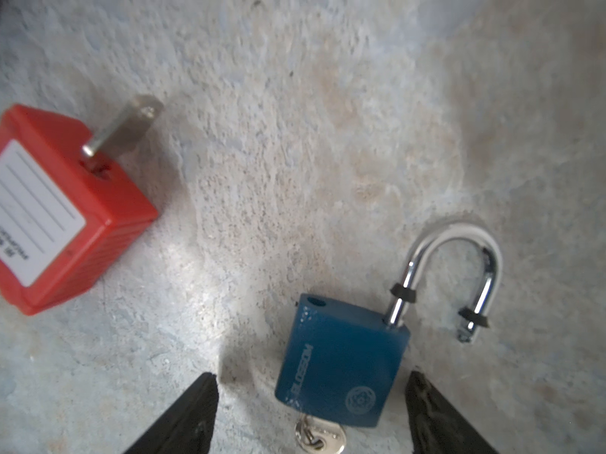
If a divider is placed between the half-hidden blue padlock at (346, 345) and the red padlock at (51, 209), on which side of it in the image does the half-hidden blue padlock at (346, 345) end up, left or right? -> Right
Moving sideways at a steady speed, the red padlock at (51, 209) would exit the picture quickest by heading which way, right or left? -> Left
